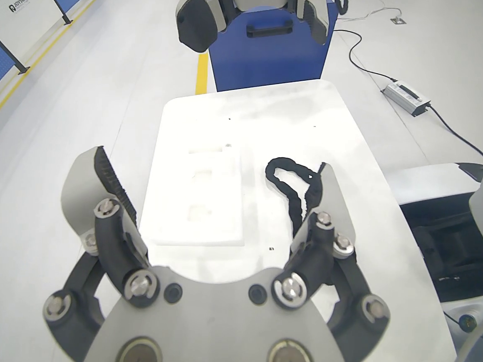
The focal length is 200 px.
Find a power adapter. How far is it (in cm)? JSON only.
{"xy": [399, 91], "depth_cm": 130.0}
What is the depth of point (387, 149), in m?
1.167
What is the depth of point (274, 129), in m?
0.593
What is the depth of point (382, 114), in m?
1.311
